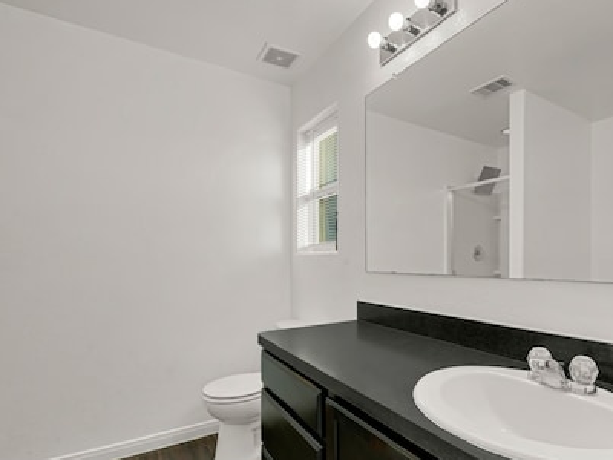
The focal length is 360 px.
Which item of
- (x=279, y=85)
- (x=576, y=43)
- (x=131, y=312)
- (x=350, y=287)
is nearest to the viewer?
(x=576, y=43)

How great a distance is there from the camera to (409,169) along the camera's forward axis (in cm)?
160

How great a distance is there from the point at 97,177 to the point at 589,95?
243 centimetres

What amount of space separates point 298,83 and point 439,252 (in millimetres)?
1894

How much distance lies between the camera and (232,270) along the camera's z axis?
262cm

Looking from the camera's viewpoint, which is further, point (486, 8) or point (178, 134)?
point (178, 134)

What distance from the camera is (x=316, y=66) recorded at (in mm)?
2523

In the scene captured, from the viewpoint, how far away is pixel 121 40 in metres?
2.47

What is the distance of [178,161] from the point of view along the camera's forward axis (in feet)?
8.30

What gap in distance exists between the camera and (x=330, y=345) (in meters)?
1.30

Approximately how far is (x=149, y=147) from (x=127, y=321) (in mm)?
1069

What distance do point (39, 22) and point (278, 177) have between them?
148 cm

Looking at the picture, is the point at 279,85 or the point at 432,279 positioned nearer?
the point at 432,279

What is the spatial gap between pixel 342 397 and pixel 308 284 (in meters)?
1.58

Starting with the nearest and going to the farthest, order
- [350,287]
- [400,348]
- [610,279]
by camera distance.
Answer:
[610,279], [400,348], [350,287]

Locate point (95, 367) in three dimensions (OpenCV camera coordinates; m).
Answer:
(-1.19, 0.82, 2.26)

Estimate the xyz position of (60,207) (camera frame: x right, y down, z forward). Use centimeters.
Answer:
(-132, -10, 227)

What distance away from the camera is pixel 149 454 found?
2253 millimetres

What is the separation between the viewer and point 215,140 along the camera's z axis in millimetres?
2636

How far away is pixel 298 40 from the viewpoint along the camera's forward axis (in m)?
2.33

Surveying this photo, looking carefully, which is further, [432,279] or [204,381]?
[204,381]

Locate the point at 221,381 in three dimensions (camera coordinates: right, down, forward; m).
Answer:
(-0.50, 0.94, 2.24)

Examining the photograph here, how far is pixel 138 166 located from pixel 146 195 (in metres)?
0.18
